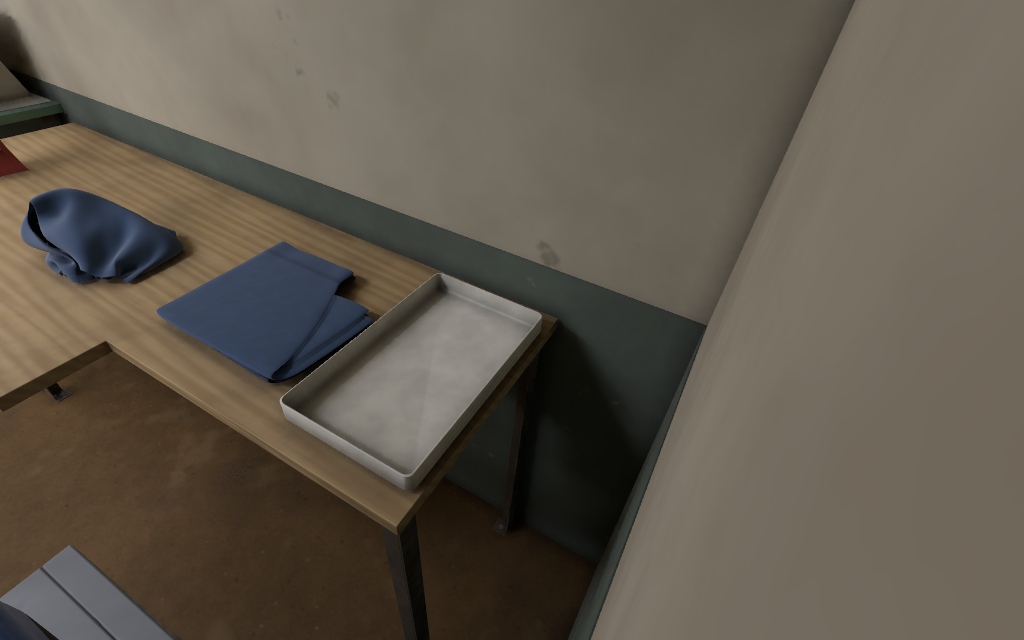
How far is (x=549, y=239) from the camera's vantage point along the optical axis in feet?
2.688

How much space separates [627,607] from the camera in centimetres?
24.8

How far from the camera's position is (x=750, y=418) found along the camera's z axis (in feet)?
0.461

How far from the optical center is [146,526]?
1333 mm

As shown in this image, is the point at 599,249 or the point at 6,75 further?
the point at 6,75

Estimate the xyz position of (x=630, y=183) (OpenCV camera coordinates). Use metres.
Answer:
(0.172, -0.199, 0.695)

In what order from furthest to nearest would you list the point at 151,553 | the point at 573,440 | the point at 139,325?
the point at 151,553
the point at 573,440
the point at 139,325

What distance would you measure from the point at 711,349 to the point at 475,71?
1.787 ft

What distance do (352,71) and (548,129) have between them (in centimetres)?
38.1

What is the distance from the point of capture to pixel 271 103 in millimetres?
972

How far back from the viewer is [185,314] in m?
0.793

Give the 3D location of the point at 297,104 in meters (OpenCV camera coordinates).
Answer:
(-0.421, -0.423, 0.938)

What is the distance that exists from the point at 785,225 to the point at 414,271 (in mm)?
804

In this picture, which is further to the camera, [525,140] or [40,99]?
[40,99]

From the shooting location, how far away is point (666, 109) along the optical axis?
0.618 metres

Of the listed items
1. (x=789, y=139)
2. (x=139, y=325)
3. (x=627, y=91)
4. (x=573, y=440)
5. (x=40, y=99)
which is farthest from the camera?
(x=40, y=99)

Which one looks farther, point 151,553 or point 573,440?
point 151,553

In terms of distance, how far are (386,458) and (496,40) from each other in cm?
60.2

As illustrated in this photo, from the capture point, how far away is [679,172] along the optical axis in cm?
65.3

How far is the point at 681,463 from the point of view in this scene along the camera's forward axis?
11.01 inches

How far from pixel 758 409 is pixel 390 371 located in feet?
2.249

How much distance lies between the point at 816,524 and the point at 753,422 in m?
0.072

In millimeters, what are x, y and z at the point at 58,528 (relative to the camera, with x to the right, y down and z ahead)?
(-1245, 572, 1311)
